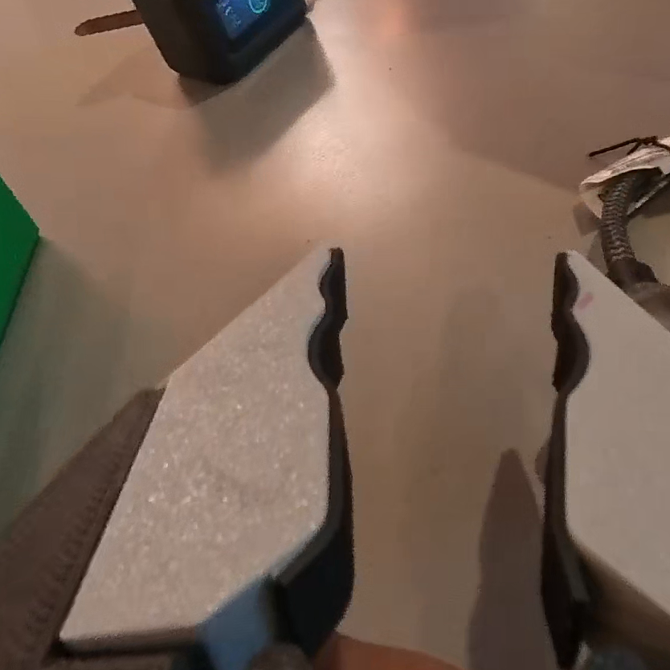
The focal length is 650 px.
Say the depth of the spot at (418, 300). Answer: around 22.6 centimetres
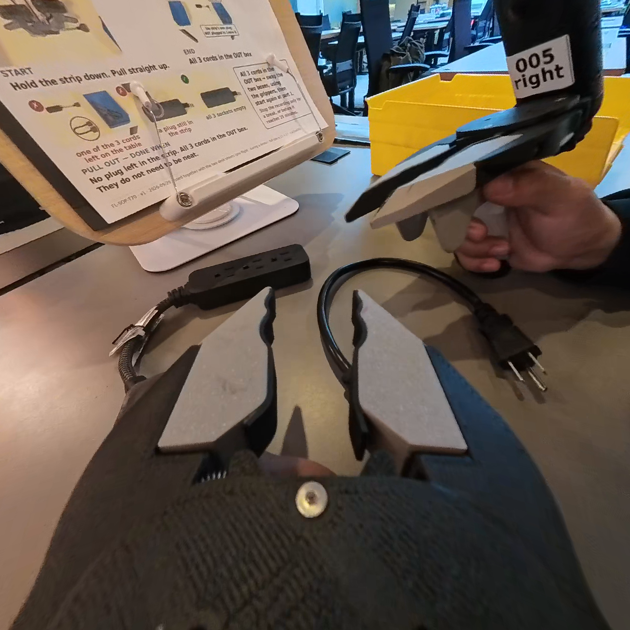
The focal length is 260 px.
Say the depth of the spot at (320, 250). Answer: around 31.4 centimetres
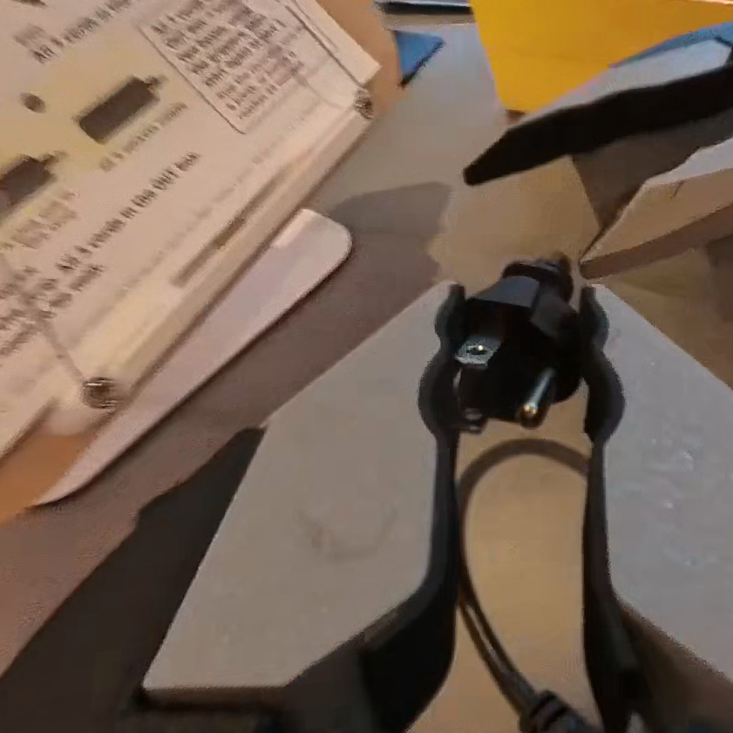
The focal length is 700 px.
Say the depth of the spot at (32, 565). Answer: around 36.4 centimetres
